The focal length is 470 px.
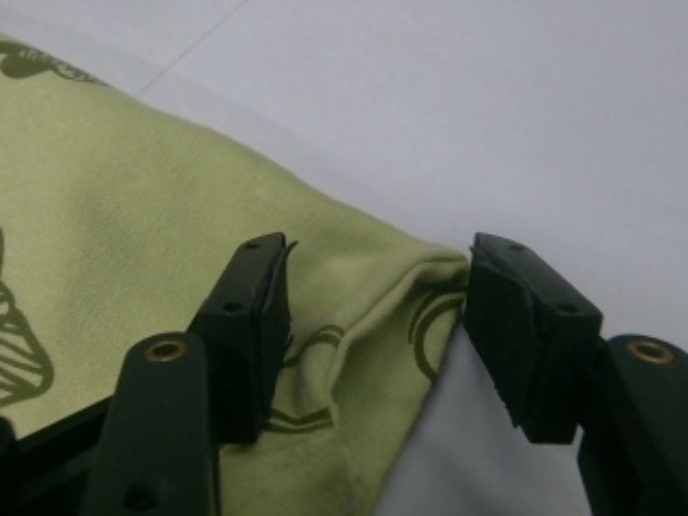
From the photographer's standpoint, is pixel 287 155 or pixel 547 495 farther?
pixel 287 155

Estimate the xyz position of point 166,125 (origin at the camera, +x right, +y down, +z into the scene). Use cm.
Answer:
(-4.4, -3.3, 11.5)

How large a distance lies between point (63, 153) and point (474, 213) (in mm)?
102

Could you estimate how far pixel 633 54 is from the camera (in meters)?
0.153

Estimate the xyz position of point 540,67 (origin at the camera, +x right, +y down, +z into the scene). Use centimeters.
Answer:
(6.4, -6.2, 15.3)

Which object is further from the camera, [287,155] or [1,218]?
[287,155]

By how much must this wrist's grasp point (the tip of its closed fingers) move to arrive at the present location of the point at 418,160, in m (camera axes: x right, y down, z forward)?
(0.013, -0.035, 0.023)

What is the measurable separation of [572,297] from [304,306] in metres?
0.051

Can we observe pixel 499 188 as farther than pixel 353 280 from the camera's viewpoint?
Yes

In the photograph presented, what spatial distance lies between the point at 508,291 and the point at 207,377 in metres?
0.049

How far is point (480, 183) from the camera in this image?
12.9 centimetres

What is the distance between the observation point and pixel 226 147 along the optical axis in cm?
11.3

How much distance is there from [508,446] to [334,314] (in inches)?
1.77

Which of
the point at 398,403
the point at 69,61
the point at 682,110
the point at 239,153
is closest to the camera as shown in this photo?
the point at 398,403

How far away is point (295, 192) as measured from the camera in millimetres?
106

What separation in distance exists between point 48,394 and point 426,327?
0.242ft

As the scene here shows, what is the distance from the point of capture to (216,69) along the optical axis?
0.162m

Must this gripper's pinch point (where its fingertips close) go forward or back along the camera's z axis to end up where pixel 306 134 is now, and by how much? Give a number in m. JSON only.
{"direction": "forward", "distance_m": 0.031}

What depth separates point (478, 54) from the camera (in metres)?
0.158

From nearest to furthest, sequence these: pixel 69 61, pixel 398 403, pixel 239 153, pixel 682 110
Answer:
pixel 398 403 → pixel 239 153 → pixel 682 110 → pixel 69 61

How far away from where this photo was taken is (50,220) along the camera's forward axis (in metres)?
0.102

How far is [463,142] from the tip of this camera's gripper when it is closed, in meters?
0.055

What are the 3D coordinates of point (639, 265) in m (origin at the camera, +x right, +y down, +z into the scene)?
(0.072, 0.002, 0.113)

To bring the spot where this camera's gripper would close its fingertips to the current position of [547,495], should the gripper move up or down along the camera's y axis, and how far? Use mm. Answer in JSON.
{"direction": "down", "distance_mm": 39}

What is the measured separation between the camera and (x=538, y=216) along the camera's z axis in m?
0.122

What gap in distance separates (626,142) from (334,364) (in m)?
0.109

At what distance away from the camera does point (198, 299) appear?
0.097m
